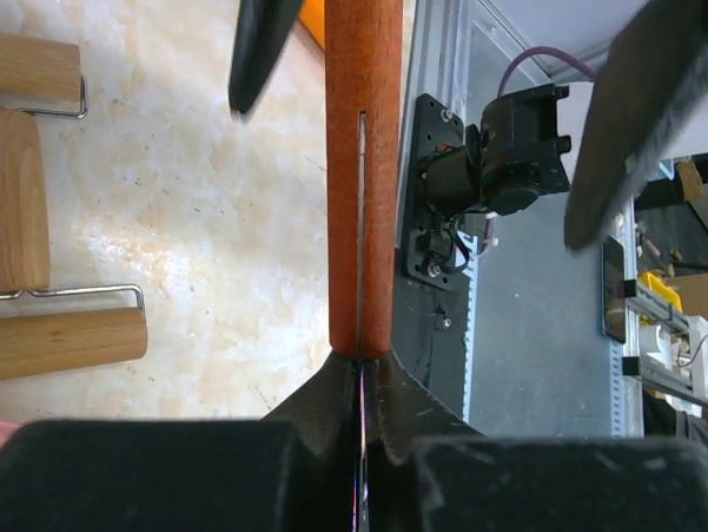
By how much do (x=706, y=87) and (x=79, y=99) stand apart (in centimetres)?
28.8

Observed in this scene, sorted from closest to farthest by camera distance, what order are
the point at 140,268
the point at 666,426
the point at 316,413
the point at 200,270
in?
the point at 316,413, the point at 140,268, the point at 200,270, the point at 666,426

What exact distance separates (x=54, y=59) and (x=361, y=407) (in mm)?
268

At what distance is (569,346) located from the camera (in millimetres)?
662

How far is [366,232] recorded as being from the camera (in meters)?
0.103

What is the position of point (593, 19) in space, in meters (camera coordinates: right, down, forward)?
(0.315, -0.324, 0.662)

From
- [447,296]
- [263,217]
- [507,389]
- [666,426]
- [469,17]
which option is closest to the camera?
[263,217]

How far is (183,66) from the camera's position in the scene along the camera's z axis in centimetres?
35.6

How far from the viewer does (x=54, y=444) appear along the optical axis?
1.32 inches

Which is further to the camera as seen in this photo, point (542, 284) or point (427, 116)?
point (542, 284)

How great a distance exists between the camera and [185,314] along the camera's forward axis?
0.329 metres

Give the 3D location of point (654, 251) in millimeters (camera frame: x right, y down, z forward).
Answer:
(1989, -94, 3307)

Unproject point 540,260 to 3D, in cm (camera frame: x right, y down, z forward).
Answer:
(23.9, -0.8, 64.7)

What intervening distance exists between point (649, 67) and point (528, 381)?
0.515m

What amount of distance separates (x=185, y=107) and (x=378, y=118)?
11.60 inches

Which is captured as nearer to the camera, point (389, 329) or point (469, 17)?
point (389, 329)

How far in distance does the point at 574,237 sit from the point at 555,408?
552 mm

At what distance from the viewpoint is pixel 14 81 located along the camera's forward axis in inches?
10.21

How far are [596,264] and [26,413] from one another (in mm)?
740

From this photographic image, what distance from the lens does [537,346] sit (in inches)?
23.99

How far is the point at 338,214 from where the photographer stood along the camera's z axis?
0.338ft

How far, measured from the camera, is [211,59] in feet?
1.223

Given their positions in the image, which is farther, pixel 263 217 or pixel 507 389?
pixel 507 389
